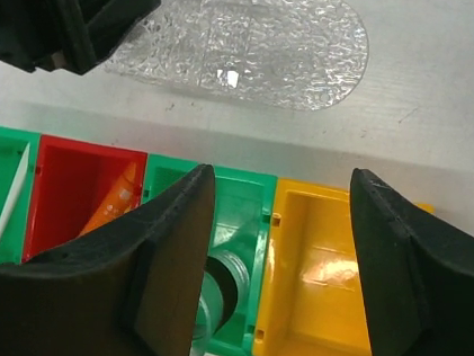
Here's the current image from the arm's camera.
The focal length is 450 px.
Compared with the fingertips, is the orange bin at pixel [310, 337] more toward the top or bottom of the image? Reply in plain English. The orange bin at pixel [310, 337] is closer to the bottom edge than the fingertips.
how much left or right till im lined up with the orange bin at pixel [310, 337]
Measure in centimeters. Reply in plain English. The left-right offset of the orange bin at pixel [310, 337] with respect to the end effector is 2.2 centimetres to the right.
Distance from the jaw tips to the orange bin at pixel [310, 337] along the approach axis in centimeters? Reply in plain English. Along where the gripper points, the separation between its tips and the orange bin at pixel [310, 337] is 3.0 centimetres.
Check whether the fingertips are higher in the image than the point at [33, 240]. Yes.
